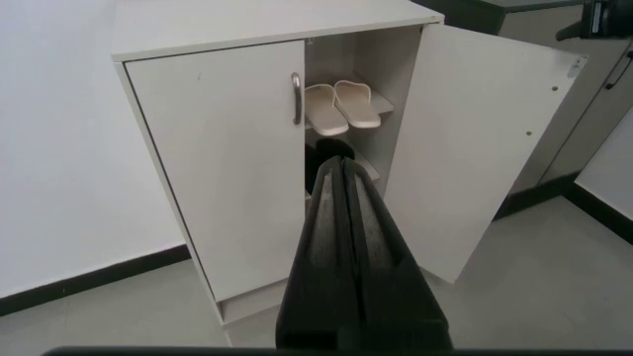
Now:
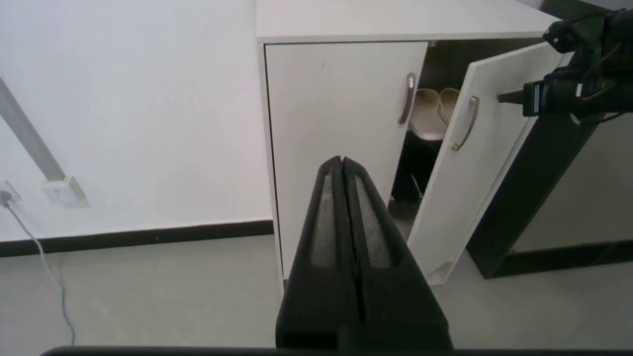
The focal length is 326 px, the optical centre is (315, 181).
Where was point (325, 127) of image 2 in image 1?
[217, 140]
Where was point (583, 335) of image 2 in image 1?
[502, 286]
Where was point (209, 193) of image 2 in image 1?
[117, 227]
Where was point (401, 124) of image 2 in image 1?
[296, 124]
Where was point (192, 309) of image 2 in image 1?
out of view
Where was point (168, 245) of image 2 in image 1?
[80, 294]
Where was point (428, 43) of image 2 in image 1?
[305, 41]
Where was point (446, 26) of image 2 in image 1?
[320, 22]
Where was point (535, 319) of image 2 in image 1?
[462, 282]
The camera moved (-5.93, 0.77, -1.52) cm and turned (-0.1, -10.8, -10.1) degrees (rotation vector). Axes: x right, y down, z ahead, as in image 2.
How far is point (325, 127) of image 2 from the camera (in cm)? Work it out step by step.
Same point in image 1: (217, 140)
Lens distortion: small
Corrected for the turn = (217, 140) rotated by (0.1, 10.8, 10.1) degrees = (289, 130)
Shift in x = 289 - 325 = -36 px
Pixels from centre = 289 - 315 = -26 px
Depth = (focal length · move right - pixels from centre · move ahead) / shift = (326 · (-5.93) - (-26) · (-1.52)) / (-36) = (-1933.18 - 39.52) / (-36) = -1972.7 / (-36) = 54.8 cm
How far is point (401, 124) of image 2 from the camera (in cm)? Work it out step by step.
Same point in image 1: (296, 124)
Lens distortion: small
Corrected for the turn = (296, 124) rotated by (0.1, 10.8, 10.1) degrees = (368, 126)
Shift in x = 368 - 401 = -33 px
Pixels from centre = 368 - 315 = 53 px
Depth = (focal length · move right - pixels from centre · move ahead) / shift = (326 · (-5.93) - 53 · (-1.52)) / (-33) = (-1933.18 - (-80.56)) / (-33) = -1852.62 / (-33) = 56.1 cm
